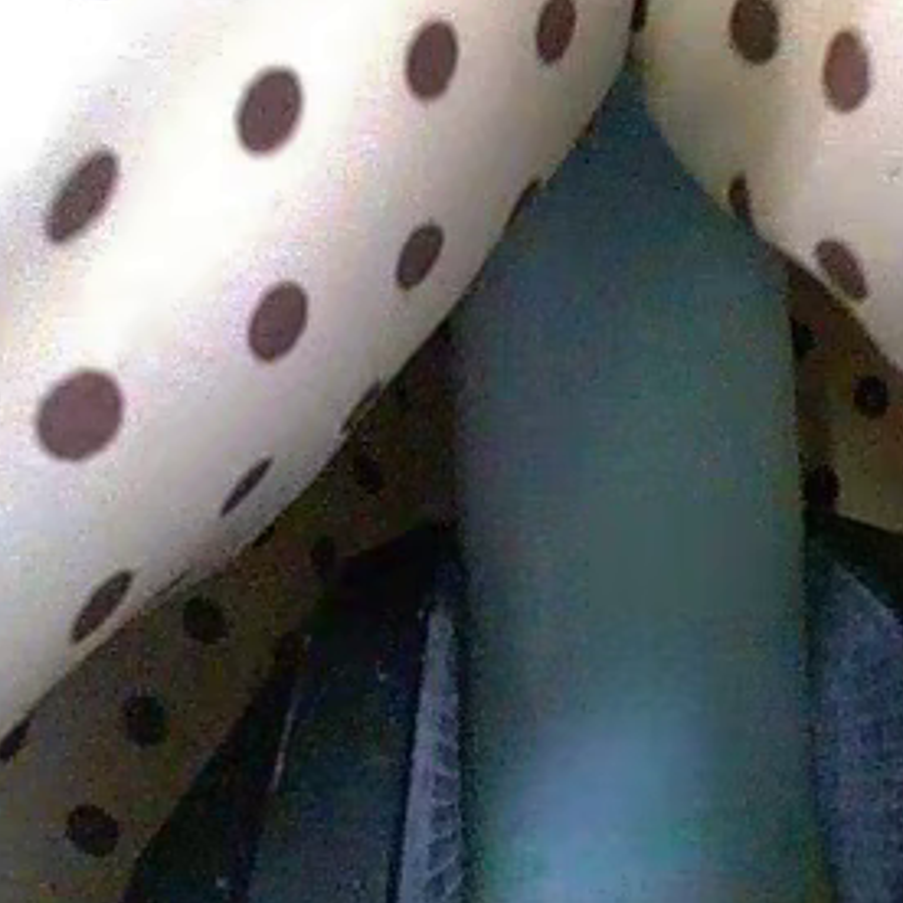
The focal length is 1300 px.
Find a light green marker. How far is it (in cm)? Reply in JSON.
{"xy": [626, 649], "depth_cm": 8.5}
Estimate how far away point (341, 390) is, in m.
0.075
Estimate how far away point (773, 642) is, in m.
0.087
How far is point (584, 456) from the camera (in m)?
0.084
